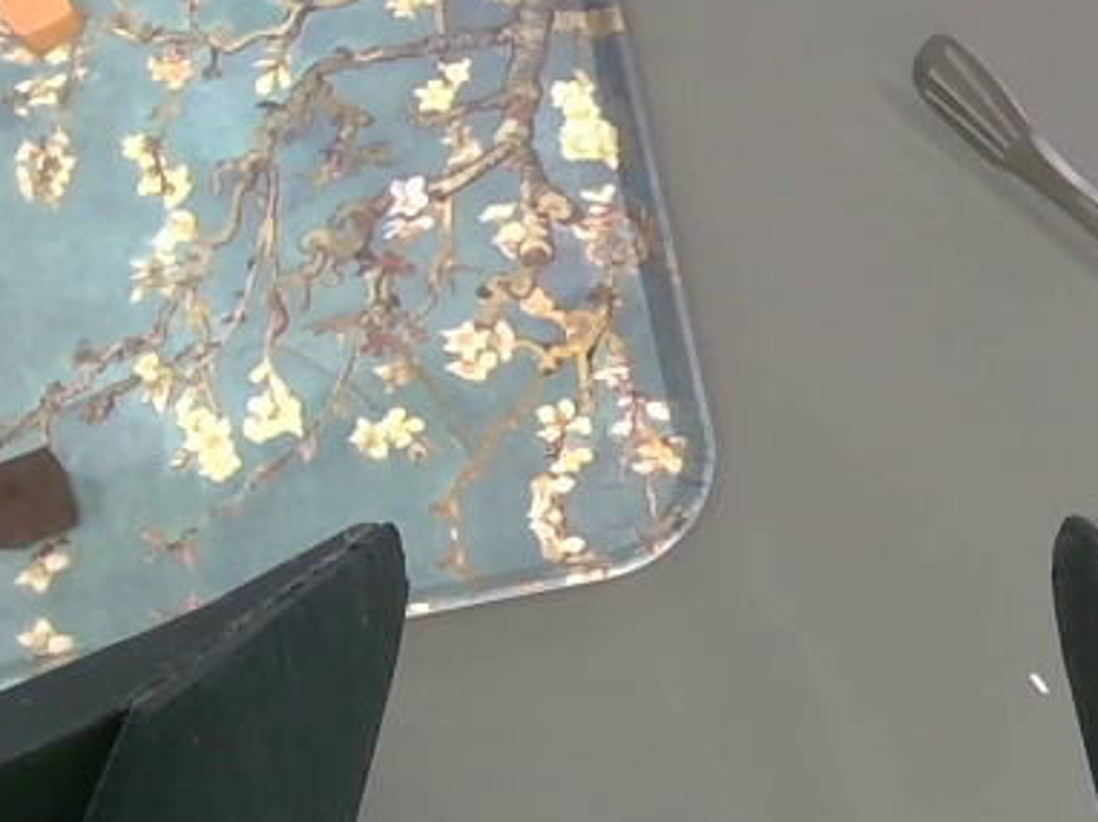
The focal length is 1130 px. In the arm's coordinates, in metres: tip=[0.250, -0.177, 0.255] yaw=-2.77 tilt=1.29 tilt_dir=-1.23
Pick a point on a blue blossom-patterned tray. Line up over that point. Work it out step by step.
Blue blossom-patterned tray: at (297, 251)
Spot straight below the gripper: (653, 758)
Gap right in the picture ≈ -0.135 m
Gap up in the picture ≈ 0.174 m
Picture right, in the arm's axes = (cos(yaw), sin(yaw)) = (cos(-2.77), sin(-2.77)) = (-0.932, -0.363)
Picture up, in the arm's axes = (-sin(yaw), cos(yaw)) = (0.363, -0.932)
Move = gap right * picture right + gap up * picture up = -0.135 * (-0.932, -0.363) + 0.174 * (0.363, -0.932) = (0.189, -0.113) m
New position = tip + move = (0.250, -0.177) + (0.189, -0.113) = (0.439, -0.290) m
Length of the move = sqrt(0.189^2 + (-0.113)^2) = 0.220 m
Lined up already (within 0.02 m)? 0.220 >= 0.02, so no
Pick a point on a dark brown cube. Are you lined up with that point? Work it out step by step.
Dark brown cube: at (24, 504)
Spot straight below the gripper: (653, 758)
Gap right in the picture ≈ -0.202 m
Gap up in the picture ≈ 0.070 m
Picture right, in the arm's axes = (cos(yaw), sin(yaw)) = (cos(-2.77), sin(-2.77)) = (-0.932, -0.363)
Picture up, in the arm's axes = (-sin(yaw), cos(yaw)) = (0.363, -0.932)
Move = gap right * picture right + gap up * picture up = -0.202 * (-0.932, -0.363) + 0.070 * (0.363, -0.932) = (0.214, 0.008) m
New position = tip + move = (0.250, -0.177) + (0.214, 0.008) = (0.464, -0.169) m
Length of the move = sqrt(0.214^2 + 0.008^2) = 0.214 m
Lined up (within 0.02 m)? 0.214 >= 0.02, so no
